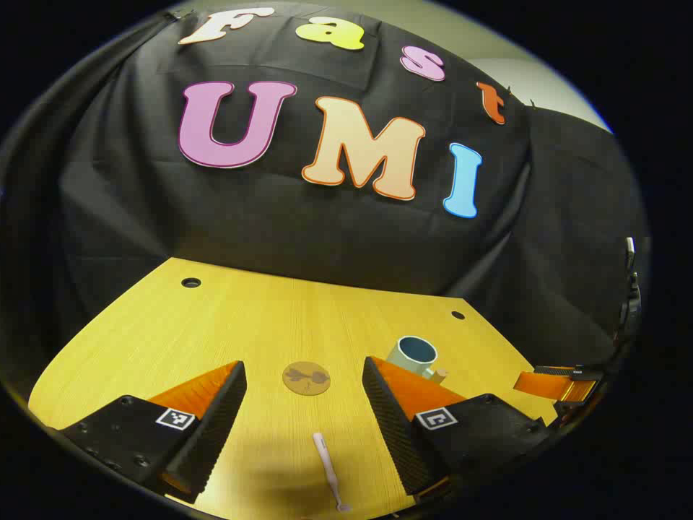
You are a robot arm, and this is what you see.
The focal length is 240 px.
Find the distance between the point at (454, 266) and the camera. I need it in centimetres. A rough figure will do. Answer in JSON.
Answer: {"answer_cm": 73}
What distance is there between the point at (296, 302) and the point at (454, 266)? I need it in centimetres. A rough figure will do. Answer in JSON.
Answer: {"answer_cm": 54}
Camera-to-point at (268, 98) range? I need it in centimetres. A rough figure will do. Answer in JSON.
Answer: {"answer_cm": 40}
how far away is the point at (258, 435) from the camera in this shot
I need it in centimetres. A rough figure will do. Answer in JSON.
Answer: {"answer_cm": 18}
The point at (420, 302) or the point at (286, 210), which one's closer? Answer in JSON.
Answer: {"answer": "point at (286, 210)"}
